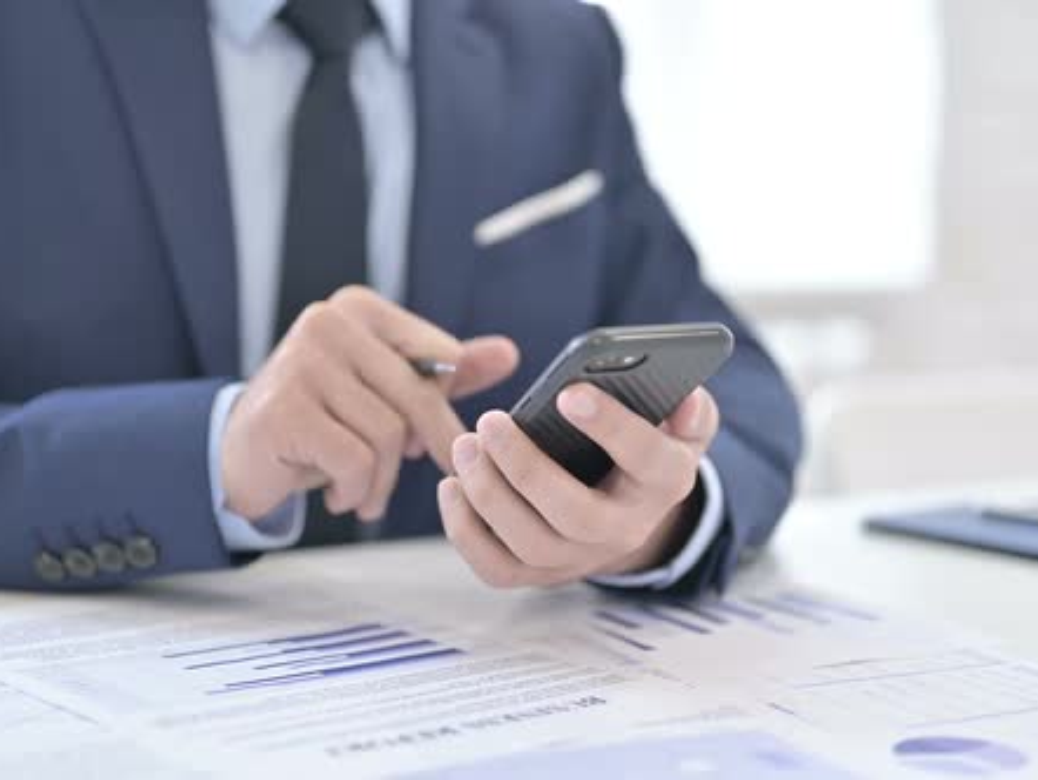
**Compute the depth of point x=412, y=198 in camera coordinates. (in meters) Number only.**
1.81

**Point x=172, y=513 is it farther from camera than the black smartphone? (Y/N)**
Y

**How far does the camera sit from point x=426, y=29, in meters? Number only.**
1.84

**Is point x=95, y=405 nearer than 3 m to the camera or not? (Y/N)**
Y

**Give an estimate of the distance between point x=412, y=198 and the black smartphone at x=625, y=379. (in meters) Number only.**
0.59

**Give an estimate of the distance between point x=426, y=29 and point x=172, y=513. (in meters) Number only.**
0.53

